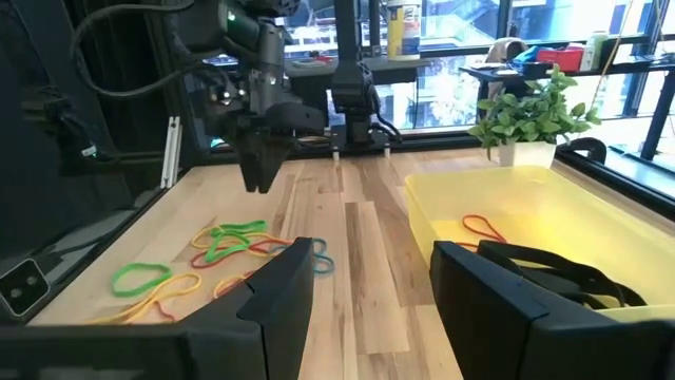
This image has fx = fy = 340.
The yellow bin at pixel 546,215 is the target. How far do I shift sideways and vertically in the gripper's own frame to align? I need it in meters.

0.249 metres to the right and 0.127 metres down

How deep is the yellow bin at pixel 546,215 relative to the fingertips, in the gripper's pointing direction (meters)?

0.300 metres

